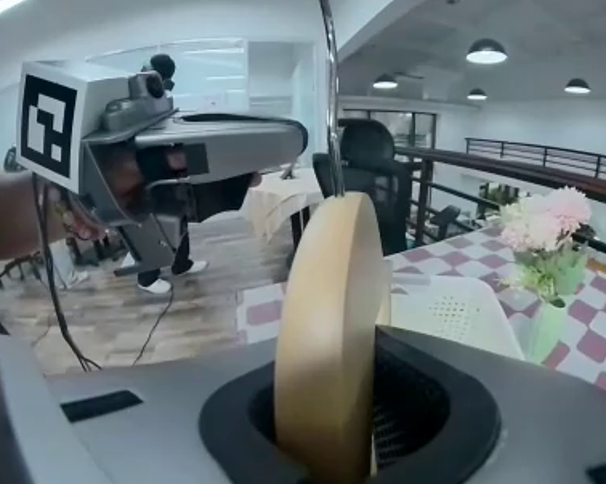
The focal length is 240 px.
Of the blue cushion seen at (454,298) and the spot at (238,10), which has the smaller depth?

not in this picture

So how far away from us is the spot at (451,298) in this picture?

around 0.3 metres

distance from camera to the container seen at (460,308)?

around 0.3 metres

